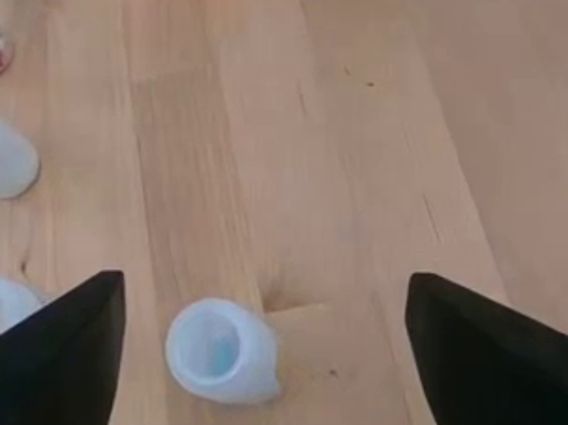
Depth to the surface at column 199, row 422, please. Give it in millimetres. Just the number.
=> 249
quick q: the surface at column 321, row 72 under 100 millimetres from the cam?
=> nope
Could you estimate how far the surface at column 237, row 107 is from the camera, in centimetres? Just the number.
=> 29.4
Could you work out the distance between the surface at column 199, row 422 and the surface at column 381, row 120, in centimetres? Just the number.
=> 15.2
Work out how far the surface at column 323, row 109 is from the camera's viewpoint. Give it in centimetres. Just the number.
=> 28.6
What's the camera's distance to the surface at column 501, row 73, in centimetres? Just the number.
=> 27.8
